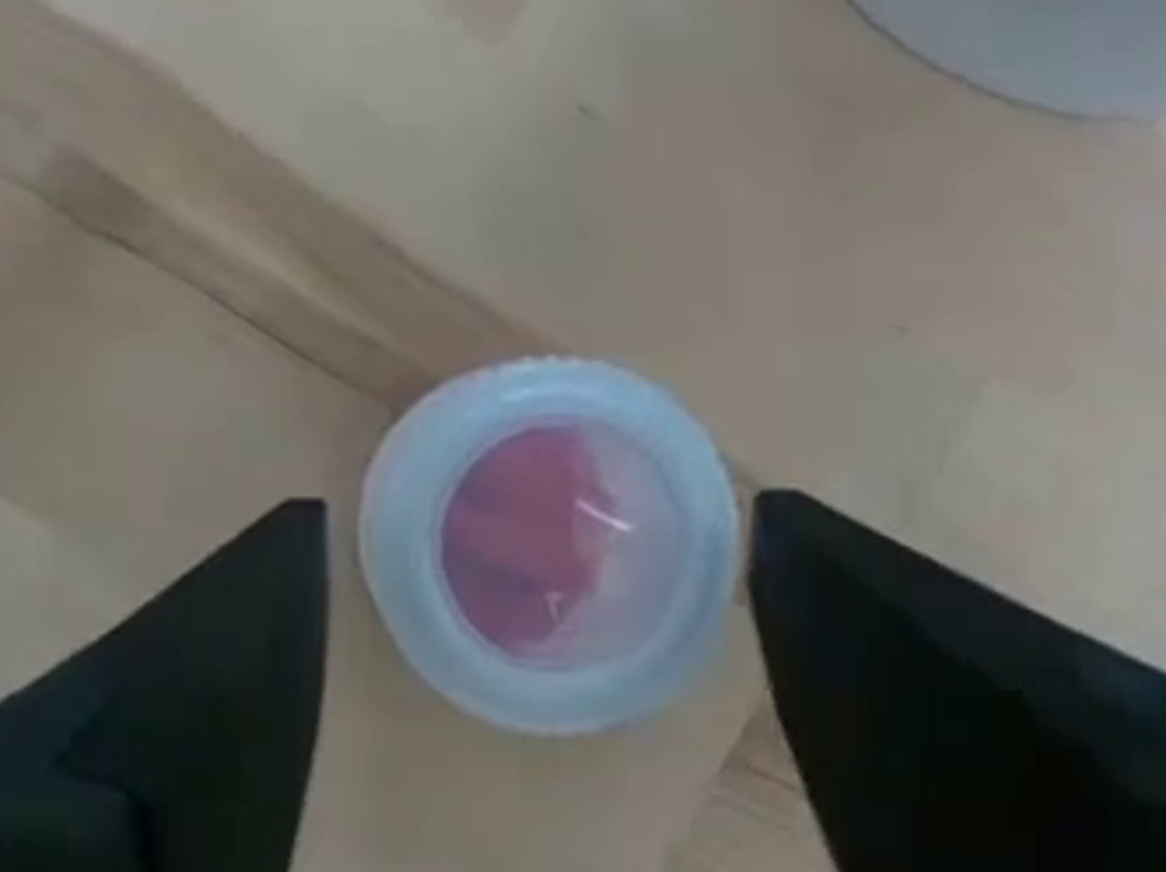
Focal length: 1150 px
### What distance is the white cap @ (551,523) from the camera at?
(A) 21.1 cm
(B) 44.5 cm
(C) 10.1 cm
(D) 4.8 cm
C

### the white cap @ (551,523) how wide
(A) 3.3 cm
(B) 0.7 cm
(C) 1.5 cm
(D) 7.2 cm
A

